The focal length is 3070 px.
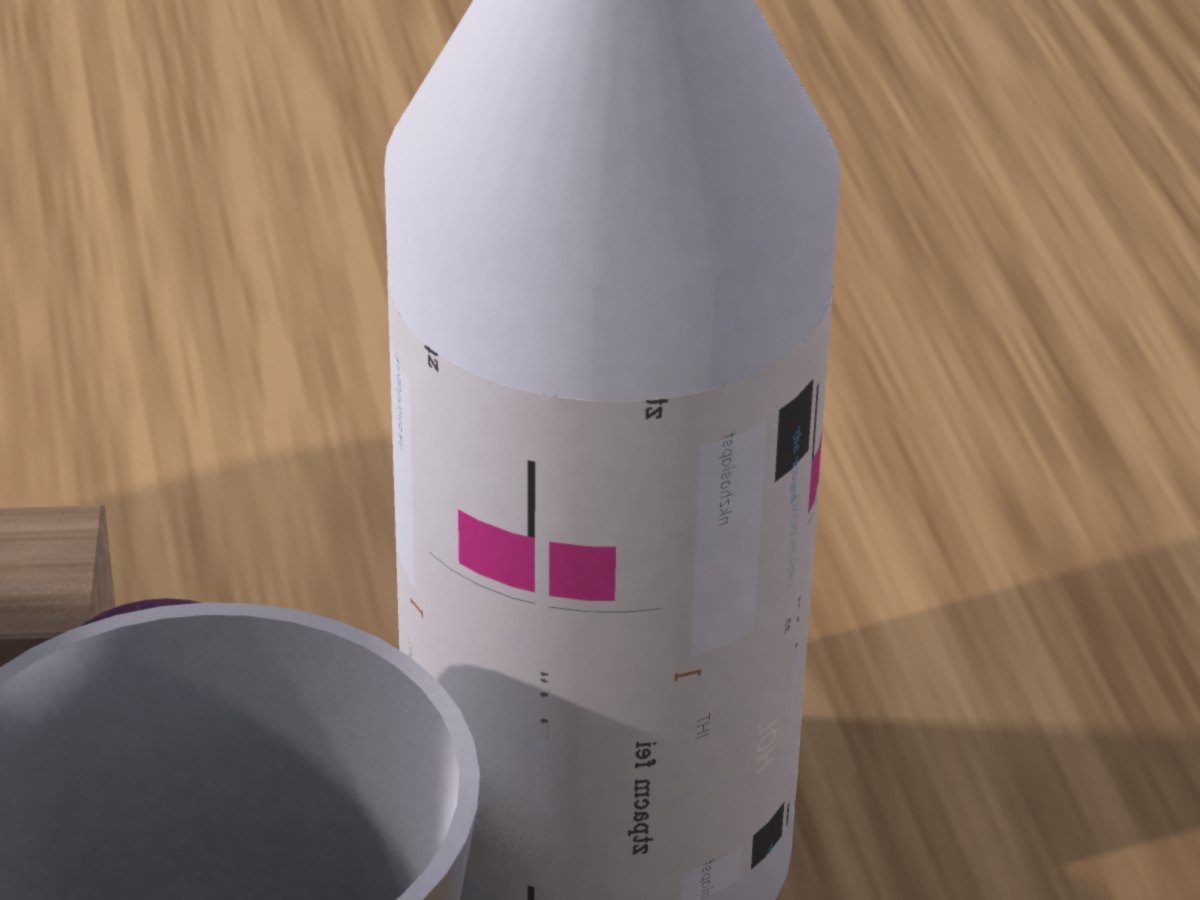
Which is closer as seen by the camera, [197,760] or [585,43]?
[585,43]

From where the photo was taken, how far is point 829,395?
66.8 cm

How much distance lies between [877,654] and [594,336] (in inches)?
6.68

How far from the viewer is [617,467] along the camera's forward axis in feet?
1.520

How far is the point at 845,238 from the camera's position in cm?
71.8

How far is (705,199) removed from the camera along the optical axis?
44.4 centimetres

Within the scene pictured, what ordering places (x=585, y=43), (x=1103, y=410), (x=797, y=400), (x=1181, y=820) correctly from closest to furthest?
1. (x=585, y=43)
2. (x=797, y=400)
3. (x=1181, y=820)
4. (x=1103, y=410)

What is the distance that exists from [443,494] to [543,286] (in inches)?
1.94

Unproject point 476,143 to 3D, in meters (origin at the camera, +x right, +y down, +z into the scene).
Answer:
(-0.018, -0.045, 0.448)

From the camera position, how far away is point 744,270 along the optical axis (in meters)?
0.449

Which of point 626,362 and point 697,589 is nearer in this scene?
point 626,362

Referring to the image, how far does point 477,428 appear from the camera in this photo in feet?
1.530

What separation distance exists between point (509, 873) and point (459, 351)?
10.4 cm

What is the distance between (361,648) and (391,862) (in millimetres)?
36

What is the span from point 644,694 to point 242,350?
215 mm

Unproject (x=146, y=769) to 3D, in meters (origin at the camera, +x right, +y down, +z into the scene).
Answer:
(-0.072, 0.051, 0.486)

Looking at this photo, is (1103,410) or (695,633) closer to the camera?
(695,633)

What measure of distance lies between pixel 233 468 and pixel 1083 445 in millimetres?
180

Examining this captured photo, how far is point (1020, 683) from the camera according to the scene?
1.945 ft

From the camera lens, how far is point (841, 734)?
58.1cm

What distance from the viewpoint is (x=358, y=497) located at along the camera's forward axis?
63.7 cm

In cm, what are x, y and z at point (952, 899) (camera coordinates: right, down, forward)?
(6.3, 8.0, 54.6)

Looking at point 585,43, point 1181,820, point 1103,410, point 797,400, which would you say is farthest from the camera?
point 1103,410
